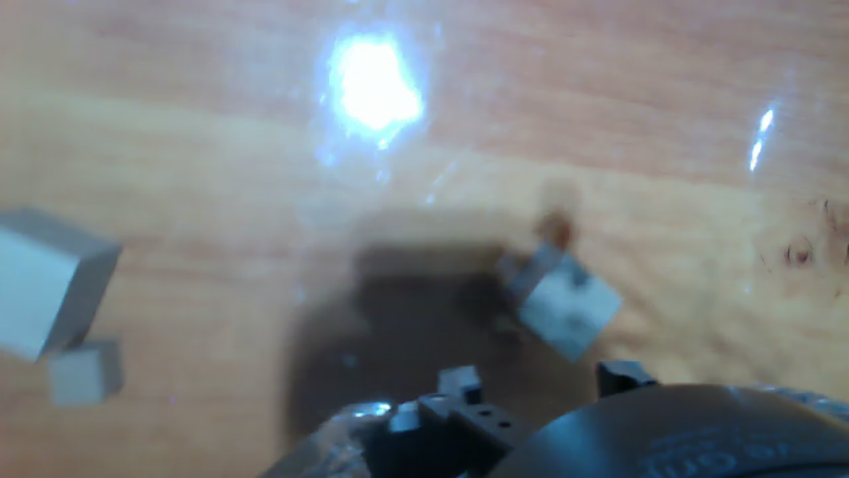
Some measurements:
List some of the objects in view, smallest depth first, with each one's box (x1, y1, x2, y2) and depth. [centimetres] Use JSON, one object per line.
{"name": "white cube", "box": [0, 208, 121, 361], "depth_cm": 32.6}
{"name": "white cube", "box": [49, 341, 123, 406], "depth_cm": 36.1}

